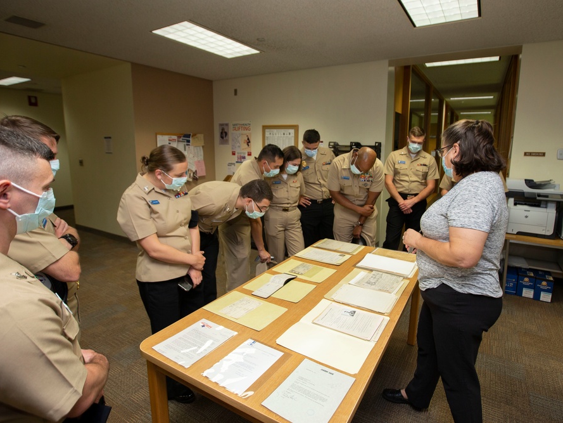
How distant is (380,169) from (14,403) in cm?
305

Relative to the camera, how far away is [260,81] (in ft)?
16.1

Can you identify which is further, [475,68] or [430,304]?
[475,68]

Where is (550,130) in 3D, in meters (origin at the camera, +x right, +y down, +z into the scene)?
(2.77, -0.84, 3.37)

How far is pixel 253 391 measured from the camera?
990mm

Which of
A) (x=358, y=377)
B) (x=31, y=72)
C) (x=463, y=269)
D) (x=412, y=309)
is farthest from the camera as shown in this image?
(x=31, y=72)

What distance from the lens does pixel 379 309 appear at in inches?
57.9

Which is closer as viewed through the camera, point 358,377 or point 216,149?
point 358,377

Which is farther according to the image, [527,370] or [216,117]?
[216,117]

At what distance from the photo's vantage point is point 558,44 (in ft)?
10.7

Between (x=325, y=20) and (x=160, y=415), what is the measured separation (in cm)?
300

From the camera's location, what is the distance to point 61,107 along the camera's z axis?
6973 millimetres

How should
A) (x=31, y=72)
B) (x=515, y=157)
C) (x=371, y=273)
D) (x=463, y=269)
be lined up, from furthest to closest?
(x=31, y=72)
(x=515, y=157)
(x=371, y=273)
(x=463, y=269)

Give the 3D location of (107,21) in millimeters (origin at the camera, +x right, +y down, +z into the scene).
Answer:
(-1542, -1674, 2797)

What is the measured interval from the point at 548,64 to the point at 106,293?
5065 mm

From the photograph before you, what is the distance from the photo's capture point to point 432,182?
3437mm

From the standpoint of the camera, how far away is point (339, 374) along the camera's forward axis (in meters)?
1.06

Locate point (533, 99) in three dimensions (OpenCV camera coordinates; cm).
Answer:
(262, -116, 340)

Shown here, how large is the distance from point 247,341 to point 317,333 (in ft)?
0.93

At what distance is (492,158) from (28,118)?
1991mm

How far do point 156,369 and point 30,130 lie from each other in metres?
1.16

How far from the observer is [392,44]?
339 cm

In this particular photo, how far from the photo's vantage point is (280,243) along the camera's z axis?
295cm
